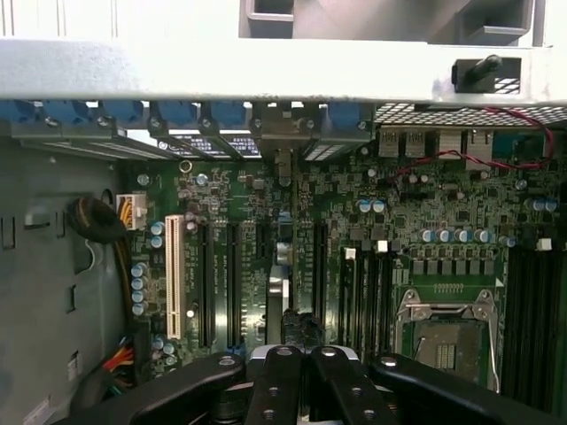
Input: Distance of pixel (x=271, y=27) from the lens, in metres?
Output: 0.224 metres
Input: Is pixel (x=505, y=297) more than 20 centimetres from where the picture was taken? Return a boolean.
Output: true
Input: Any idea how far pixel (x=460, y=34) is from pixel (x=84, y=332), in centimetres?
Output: 32.0 centimetres
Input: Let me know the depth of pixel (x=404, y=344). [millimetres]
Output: 256 millimetres
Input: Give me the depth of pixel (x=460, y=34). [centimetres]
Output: 24.9 centimetres
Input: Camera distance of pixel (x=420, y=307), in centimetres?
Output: 25.3 centimetres
